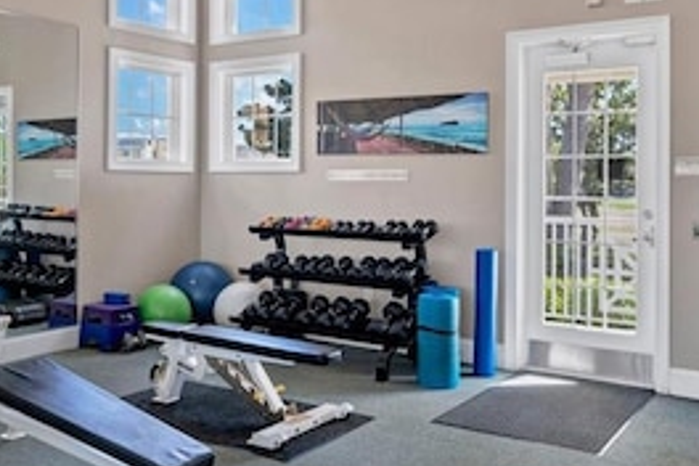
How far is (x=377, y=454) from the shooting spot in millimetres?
4085

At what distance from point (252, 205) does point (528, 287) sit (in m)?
2.41

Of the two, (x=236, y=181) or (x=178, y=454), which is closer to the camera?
(x=178, y=454)

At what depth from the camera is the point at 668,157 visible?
523cm

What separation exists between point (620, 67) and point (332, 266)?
8.11 feet

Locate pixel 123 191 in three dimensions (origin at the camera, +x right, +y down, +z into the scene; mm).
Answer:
(-1851, -342, 6427)

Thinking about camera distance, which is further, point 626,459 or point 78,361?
point 78,361

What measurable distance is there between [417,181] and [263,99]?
1644mm

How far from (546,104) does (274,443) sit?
10.2 ft

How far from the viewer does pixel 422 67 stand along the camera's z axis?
6.09 meters

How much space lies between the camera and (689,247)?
205 inches

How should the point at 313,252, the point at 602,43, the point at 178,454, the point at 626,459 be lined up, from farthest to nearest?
the point at 313,252, the point at 602,43, the point at 626,459, the point at 178,454

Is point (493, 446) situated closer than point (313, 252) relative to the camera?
Yes

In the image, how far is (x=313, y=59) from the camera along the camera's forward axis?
258 inches

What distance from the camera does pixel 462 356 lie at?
5.93 m

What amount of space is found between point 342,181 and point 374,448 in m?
2.77

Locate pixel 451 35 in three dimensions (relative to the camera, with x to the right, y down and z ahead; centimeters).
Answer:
(74, -147, 596)

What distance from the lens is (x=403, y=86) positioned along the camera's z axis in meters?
6.17

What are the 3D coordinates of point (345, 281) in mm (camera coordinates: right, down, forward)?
(-45, 351, 6078)

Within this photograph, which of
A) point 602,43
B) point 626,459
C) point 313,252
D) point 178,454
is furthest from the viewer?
point 313,252

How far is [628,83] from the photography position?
543 cm

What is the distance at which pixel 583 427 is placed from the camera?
4593 mm

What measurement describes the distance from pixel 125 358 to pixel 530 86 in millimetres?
3530
